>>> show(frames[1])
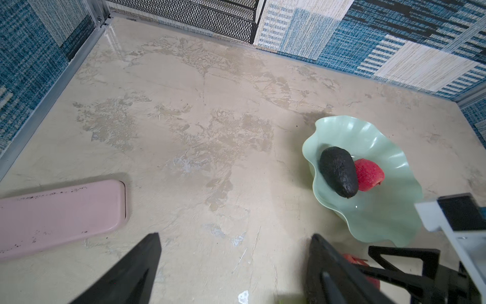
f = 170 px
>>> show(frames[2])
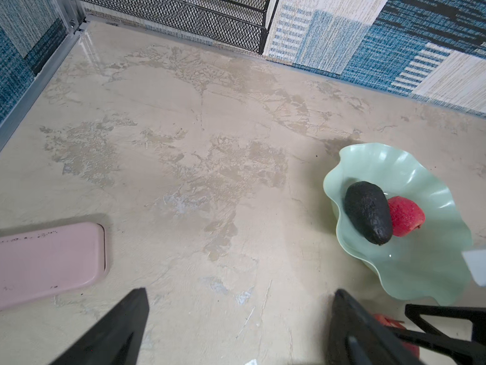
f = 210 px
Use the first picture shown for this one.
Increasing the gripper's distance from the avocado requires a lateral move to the left.
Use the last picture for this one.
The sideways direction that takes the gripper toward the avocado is right.
